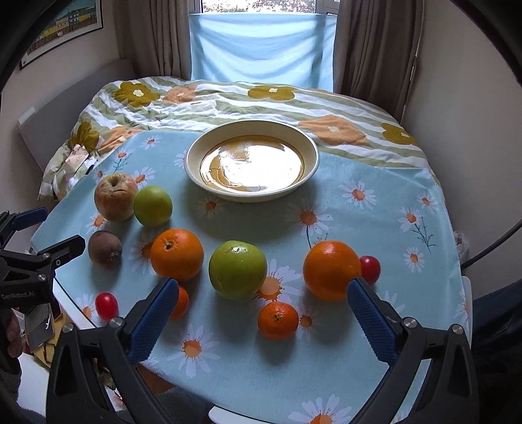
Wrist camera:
With the camera as the reference point, is the large green apple at pixel [236, 265] farther or closer than the cream bowl at pixel [289, 134]?
closer

if the fingers only open to 3 cm, is the large green apple at pixel [236, 265] narrow enough for them? Return a boolean.
false

i need to know: does the cream bowl at pixel [289, 134] go farther from the camera or closer to the camera when it's moved to the wrinkled russet apple at pixel [115, 193]?
closer

Keeping the wrinkled russet apple at pixel [115, 193] where it is, which way must the cream bowl at pixel [289, 134] be moved to reach it, right or left?
left

Relative to the large green apple at pixel [236, 265], is the wrinkled russet apple at pixel [115, 193] on the left or the right in the image?
left

Image-space vertical direction needed to move the large green apple at pixel [236, 265] onto the wrinkled russet apple at pixel [115, 193]: up or down?
up

Compared to the large green apple at pixel [236, 265], which way vertically is the cream bowl at pixel [289, 134] in the image, down or up?
up

